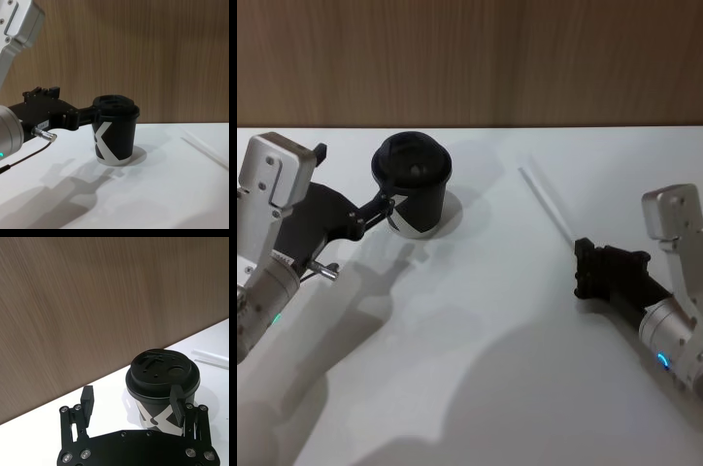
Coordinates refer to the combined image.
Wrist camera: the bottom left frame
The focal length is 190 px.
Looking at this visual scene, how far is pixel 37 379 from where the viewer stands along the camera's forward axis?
1.207 feet

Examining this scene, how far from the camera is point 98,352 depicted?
38.5cm

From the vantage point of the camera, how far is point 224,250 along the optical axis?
383 millimetres

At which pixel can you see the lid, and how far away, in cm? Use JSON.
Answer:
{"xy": [164, 373], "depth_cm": 19.7}

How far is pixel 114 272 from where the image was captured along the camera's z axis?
1.042ft

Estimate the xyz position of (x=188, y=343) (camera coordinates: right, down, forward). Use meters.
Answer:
(0.183, -0.019, 0.456)

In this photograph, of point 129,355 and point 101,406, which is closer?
point 101,406

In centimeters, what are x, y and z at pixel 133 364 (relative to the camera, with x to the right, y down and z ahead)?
(2.2, 1.5, 22.1)

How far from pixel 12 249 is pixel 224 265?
407mm

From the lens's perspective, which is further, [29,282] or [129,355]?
[129,355]

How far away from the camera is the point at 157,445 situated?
96 millimetres

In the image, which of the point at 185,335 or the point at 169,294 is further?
the point at 185,335

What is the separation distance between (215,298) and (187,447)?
0.432 m

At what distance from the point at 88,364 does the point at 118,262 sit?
0.198 metres

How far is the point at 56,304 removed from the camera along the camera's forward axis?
310 mm

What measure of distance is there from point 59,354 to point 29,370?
2.46 inches

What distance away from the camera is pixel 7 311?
0.290 meters

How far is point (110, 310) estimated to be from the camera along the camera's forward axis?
0.348 m
